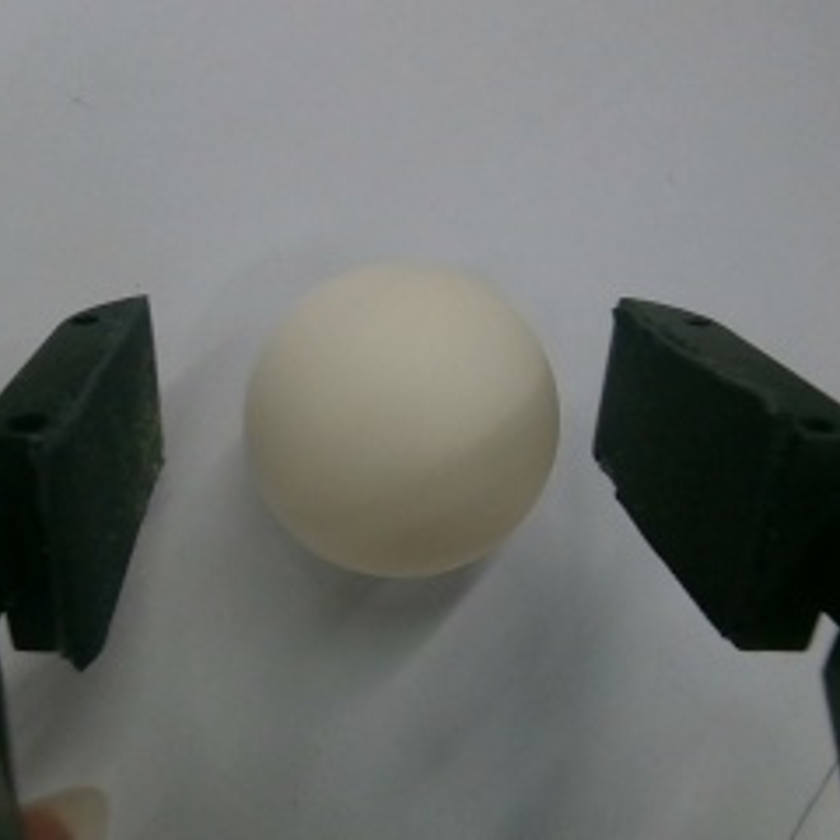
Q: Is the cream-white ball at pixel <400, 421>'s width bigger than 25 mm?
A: Yes
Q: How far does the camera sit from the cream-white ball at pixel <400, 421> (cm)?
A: I'd estimate 8.4 cm.
